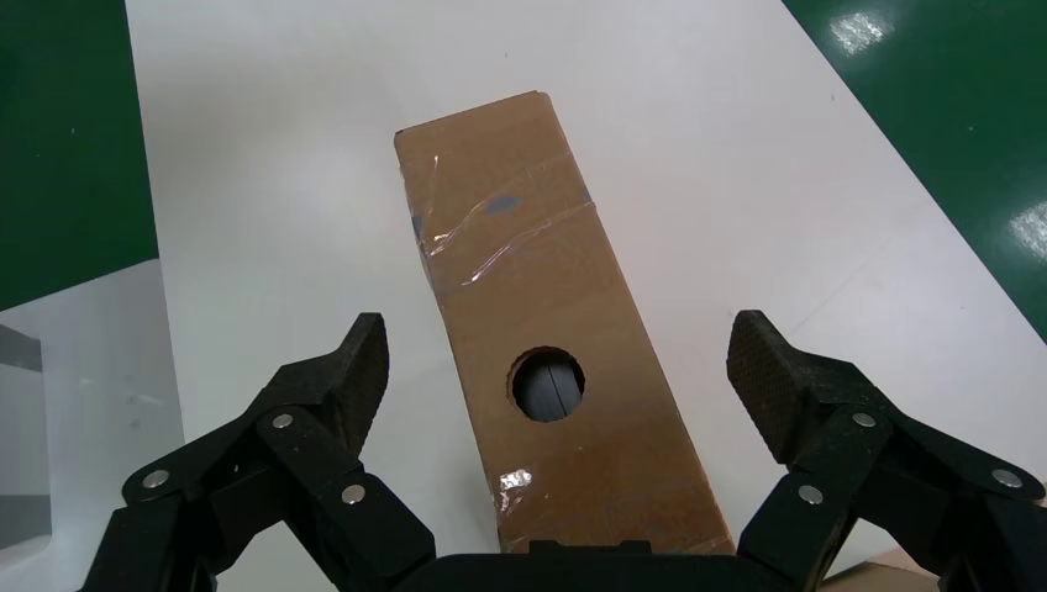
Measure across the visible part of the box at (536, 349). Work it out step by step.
True size ≈ 5.2 cm
Opposite edges: (458, 372), (640, 319)
Size in the image = √((640 - 458)² + (372 - 319)²) = 190 px
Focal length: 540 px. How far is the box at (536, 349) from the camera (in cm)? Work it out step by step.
Distance from the camera = focal length · true size / size in the image = 540 · 5.2 / 190 = 14.8 cm
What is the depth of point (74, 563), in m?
0.725
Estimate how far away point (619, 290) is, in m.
0.152
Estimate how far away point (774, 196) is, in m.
0.438
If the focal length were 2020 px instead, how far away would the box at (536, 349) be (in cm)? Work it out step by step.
Distance from the camera = focal length · true size / size in the image = 2020 · 5.2 / 190 = 55.3 cm
